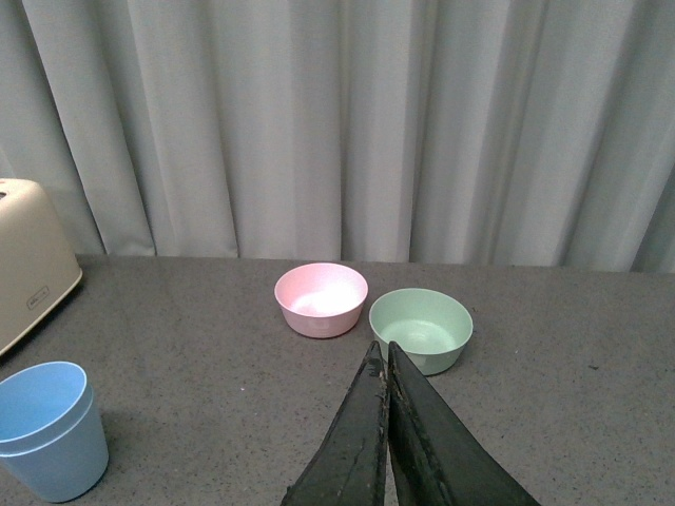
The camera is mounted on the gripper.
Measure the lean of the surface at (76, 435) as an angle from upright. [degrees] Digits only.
6

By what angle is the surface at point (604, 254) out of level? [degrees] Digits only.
89

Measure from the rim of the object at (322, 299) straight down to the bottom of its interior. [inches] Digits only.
2

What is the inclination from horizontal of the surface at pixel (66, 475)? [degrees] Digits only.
82

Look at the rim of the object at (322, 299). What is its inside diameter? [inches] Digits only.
4

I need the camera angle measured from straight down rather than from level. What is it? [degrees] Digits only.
60

